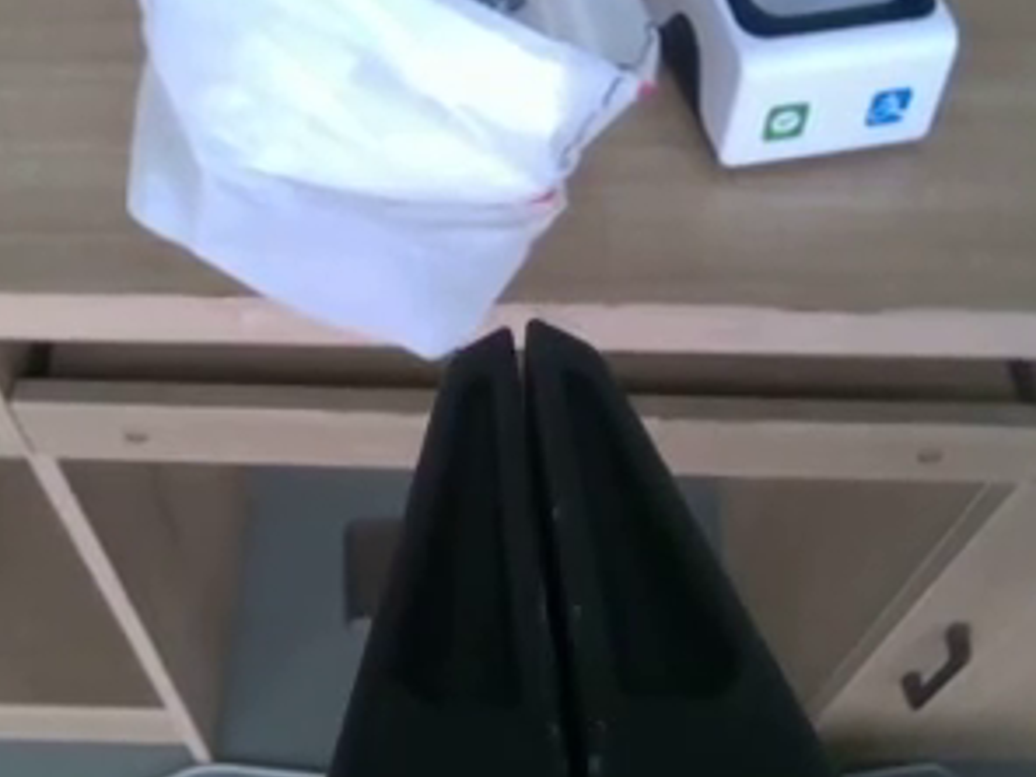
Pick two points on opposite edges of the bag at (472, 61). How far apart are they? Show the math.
Physical size ≈ 17.0 cm
Edge pixels: (148, 61), (652, 61)
Size in pixels = 652 − 148 = 504 px
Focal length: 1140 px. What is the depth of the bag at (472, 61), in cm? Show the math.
Depth = focal length × physical size / size in pixels = 1140 × 17.0 / 504 = 38.5 cm
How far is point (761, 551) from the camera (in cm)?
102.5
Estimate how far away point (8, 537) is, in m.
1.07
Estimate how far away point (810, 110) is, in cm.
47.3
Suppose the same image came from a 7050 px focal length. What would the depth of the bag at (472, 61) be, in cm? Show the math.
Depth = focal length × physical size / size in pixels = 7050 × 17.0 / 504 = 237.8 cm
